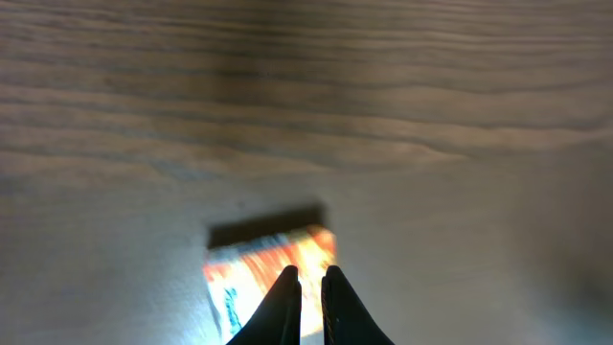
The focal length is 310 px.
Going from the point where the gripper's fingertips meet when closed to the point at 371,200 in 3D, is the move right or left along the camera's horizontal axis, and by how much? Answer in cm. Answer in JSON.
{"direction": "right", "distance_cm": 4.2}

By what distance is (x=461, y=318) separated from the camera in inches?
9.06

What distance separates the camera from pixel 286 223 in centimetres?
19.4

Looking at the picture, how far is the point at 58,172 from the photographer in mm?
164

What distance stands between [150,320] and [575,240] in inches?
12.51

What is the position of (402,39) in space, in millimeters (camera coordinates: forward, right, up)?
(202, 61, 87)

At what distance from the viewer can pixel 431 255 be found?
22.0 centimetres

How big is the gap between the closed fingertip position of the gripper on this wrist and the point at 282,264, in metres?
0.07

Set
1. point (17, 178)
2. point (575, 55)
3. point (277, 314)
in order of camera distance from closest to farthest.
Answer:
point (277, 314)
point (17, 178)
point (575, 55)

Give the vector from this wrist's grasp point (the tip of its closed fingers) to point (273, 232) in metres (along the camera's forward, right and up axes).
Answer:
(0.097, -0.021, -0.003)

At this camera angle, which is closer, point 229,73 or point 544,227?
point 229,73

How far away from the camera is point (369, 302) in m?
0.21

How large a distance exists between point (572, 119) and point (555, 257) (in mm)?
110

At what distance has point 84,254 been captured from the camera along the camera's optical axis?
16.9 cm

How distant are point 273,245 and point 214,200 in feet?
0.15

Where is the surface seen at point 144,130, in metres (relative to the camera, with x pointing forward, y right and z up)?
(0.172, -0.092, 0.023)

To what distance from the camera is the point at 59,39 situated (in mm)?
160

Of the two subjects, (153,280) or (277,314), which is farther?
(153,280)

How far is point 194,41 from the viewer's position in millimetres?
175

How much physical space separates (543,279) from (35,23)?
37.5 cm

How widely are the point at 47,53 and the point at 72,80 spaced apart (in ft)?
0.06

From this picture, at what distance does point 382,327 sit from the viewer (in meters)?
0.21

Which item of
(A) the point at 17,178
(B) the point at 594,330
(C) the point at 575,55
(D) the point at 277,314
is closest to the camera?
(D) the point at 277,314

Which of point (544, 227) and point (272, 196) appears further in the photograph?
point (544, 227)

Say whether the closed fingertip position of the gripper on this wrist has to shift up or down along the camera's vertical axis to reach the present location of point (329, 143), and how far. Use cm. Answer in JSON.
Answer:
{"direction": "up", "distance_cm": 5.2}

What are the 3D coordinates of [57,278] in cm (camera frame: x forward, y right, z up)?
(16.7, -13.6, -5.7)

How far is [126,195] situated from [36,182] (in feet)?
0.14
